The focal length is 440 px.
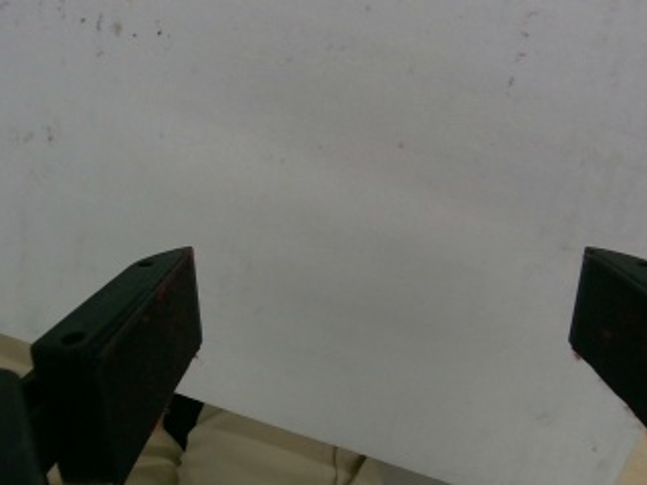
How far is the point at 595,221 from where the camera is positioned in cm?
20.7

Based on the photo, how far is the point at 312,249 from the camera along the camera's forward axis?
0.233 meters

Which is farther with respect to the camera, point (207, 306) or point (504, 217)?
point (207, 306)

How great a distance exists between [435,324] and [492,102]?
114 mm

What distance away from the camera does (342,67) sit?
216 mm

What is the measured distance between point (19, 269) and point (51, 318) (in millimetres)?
34

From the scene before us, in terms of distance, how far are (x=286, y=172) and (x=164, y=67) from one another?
0.273 feet

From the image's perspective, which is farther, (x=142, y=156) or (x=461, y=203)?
(x=142, y=156)

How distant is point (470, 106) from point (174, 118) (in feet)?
0.494

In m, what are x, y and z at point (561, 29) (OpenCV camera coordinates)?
(0.109, -0.098, 0.196)

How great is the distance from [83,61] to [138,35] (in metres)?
0.034

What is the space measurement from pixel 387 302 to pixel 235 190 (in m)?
0.099

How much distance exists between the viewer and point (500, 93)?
20.5cm

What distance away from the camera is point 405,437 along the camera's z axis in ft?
0.790

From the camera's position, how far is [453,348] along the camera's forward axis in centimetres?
22.8

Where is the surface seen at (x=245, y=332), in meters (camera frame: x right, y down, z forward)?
(-0.043, 0.050, 0.247)

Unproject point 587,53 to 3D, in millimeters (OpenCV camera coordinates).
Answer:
(122, -87, 196)

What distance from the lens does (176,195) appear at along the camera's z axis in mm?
241

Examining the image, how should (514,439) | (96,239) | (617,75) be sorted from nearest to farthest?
(617,75)
(514,439)
(96,239)

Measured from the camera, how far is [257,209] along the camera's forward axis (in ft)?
0.769

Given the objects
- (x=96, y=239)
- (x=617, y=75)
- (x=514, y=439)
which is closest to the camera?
(x=617, y=75)

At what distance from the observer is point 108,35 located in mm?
233

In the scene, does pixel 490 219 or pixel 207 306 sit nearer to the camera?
pixel 490 219
